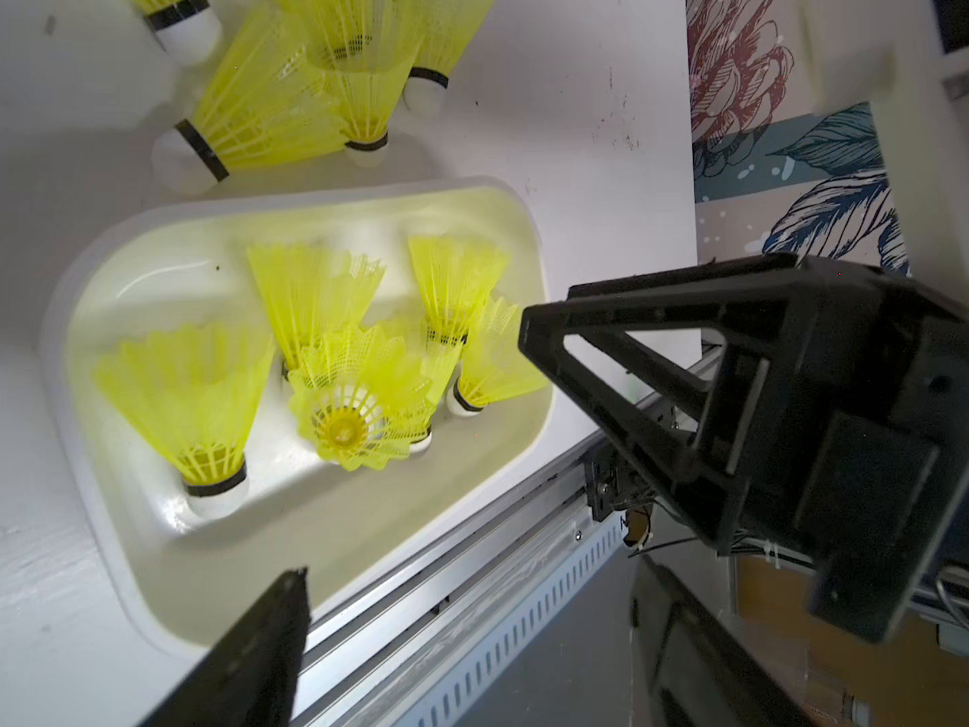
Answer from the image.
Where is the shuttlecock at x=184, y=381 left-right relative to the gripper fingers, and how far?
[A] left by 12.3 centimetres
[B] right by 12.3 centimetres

A

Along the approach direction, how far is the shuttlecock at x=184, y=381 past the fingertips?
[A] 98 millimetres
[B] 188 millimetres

A

